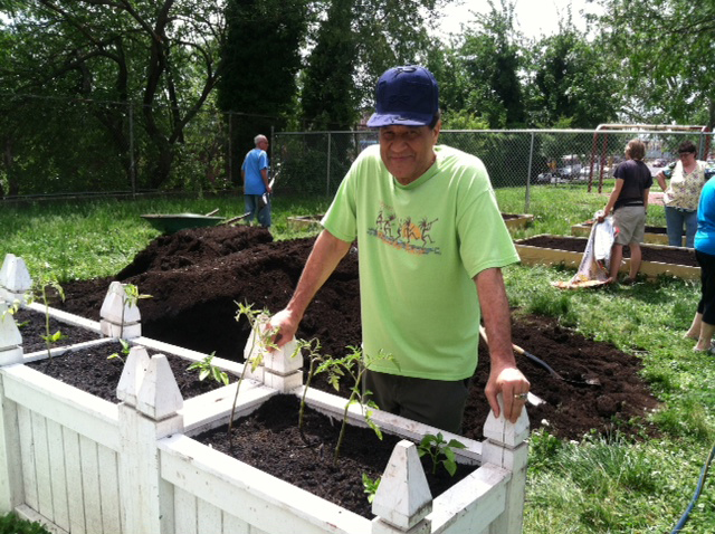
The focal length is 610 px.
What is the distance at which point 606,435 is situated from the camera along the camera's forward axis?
404 centimetres

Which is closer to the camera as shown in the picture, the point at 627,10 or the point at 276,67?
the point at 627,10

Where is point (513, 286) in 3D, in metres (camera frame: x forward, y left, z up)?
(7.98, -2.03, -0.25)

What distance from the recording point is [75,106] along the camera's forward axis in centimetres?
1536

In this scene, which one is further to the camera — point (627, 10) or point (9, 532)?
point (627, 10)

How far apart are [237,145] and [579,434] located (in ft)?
55.3

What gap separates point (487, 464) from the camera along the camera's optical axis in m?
1.98

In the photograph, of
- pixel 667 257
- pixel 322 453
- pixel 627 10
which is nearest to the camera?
pixel 322 453

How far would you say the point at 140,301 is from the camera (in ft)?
19.0

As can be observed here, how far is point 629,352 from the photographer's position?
5.75 meters

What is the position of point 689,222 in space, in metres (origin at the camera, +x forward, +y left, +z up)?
(9.70, -5.26, 0.70)

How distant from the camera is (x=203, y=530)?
206cm

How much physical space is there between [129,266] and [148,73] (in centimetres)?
1278

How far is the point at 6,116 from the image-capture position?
14219 mm

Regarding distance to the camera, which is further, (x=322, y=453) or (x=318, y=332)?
(x=318, y=332)

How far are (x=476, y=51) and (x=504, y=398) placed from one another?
37738 millimetres

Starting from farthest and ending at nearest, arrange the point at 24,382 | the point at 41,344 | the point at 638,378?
the point at 638,378 > the point at 41,344 > the point at 24,382

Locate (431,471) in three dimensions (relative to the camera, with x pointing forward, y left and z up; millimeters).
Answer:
(2059, -249, -688)

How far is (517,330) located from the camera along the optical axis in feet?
19.6

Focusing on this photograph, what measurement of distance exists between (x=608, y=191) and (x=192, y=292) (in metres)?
20.0

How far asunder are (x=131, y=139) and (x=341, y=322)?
11.7 metres

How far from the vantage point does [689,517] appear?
2984 millimetres

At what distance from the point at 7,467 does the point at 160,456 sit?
1.27 metres
